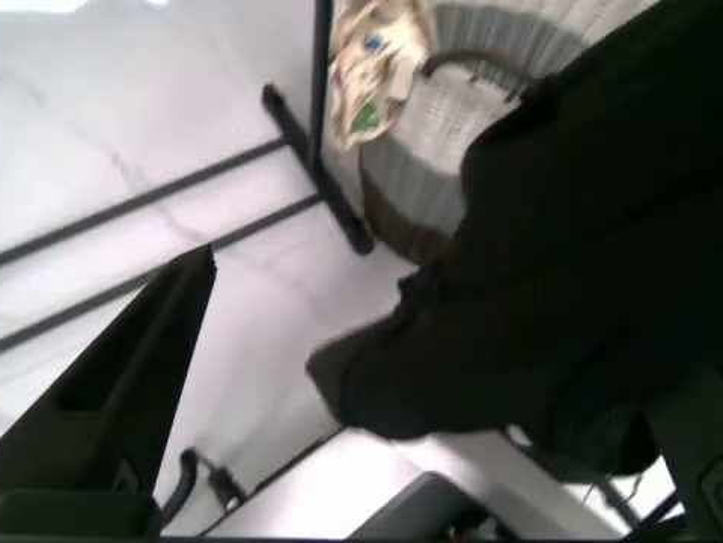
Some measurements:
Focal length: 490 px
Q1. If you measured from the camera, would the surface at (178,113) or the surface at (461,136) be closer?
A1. surface at (461,136)

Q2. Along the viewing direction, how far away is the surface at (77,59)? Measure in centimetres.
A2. 98.5

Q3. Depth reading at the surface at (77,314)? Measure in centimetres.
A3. 78.7

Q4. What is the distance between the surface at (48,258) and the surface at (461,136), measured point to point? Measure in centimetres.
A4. 70.7

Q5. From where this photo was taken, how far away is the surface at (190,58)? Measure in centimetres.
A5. 103.0

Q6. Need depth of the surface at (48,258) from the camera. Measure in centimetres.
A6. 82.1

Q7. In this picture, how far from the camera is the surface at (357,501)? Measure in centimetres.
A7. 51.5

